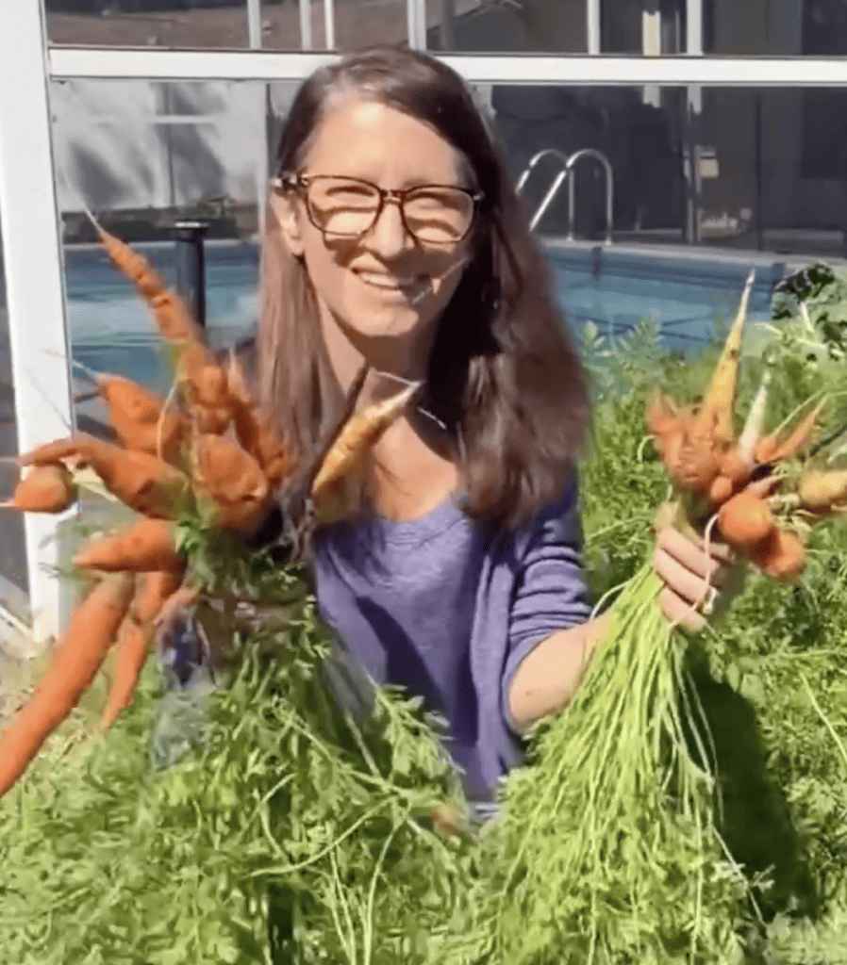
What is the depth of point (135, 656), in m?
0.62
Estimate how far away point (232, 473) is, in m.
0.56
